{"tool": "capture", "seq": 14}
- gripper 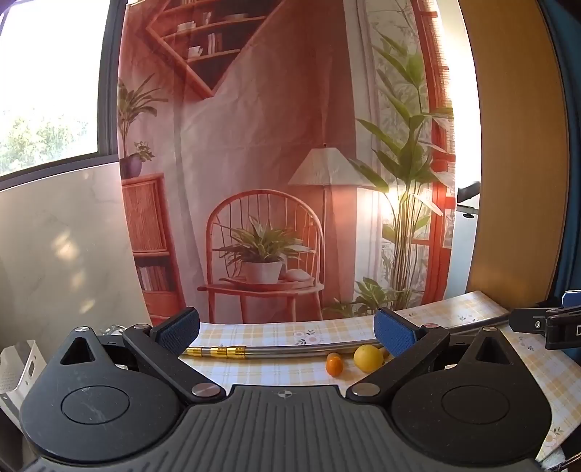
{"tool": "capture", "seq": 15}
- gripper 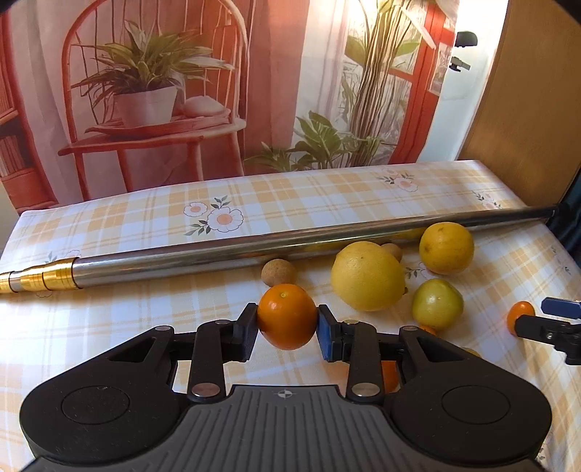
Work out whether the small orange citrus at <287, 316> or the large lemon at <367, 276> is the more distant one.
The large lemon

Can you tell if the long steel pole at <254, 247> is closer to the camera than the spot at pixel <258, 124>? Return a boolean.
True

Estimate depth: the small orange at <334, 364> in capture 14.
Roughly 491 mm

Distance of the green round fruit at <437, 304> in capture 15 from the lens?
Roughly 191 mm

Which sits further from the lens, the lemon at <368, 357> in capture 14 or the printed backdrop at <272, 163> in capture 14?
The printed backdrop

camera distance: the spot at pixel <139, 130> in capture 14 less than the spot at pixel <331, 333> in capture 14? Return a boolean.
False

